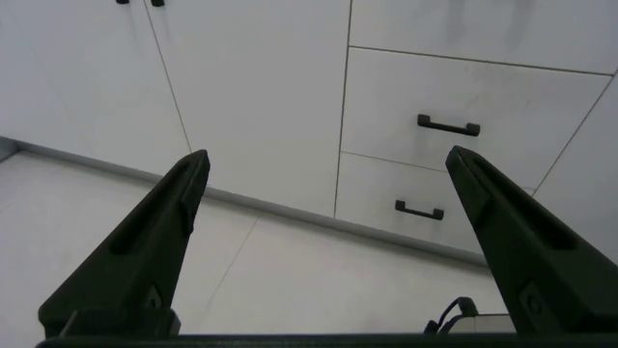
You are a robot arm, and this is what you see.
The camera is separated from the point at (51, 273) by 819 mm.
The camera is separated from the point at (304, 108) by 621 mm.
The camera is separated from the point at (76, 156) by 1085 mm.
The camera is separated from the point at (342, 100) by 585 mm.
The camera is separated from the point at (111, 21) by 648 mm.
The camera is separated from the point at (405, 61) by 506 mm.
